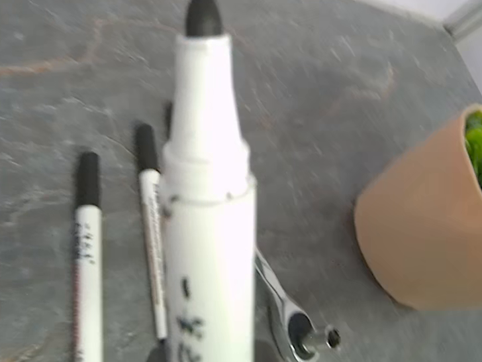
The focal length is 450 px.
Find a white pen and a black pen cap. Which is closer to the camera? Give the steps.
White pen: pixel (207, 181), depth ~ 5.7 cm
Black pen cap: pixel (88, 165), depth ~ 28.8 cm
Depths: 5.7 < 28.8
Closer to the camera: white pen
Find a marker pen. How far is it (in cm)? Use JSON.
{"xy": [88, 223], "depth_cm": 26.7}
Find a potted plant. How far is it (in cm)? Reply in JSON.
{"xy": [467, 223], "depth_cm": 29.8}
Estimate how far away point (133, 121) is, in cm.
33.2
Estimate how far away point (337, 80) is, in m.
0.50
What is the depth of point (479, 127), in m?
0.33
